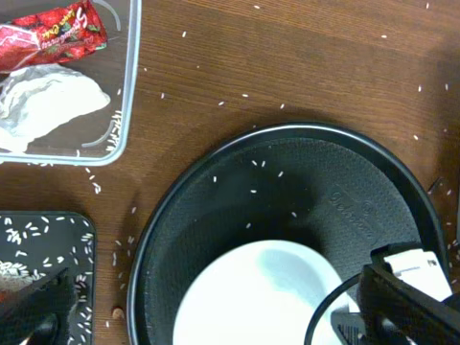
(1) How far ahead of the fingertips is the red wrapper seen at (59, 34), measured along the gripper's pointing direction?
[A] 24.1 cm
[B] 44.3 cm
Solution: A
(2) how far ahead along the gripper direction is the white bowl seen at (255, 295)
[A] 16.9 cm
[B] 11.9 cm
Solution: A
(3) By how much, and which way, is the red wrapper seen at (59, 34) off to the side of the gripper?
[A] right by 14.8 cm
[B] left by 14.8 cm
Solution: B
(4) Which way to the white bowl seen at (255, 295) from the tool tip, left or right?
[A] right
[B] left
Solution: A
